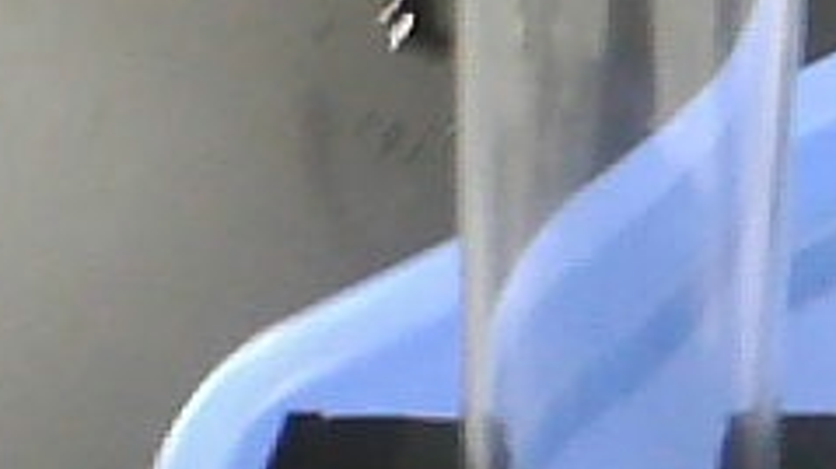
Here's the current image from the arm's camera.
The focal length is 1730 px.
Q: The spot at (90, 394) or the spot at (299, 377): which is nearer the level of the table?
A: spot at (90, 394)
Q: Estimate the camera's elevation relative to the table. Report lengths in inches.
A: 13.6
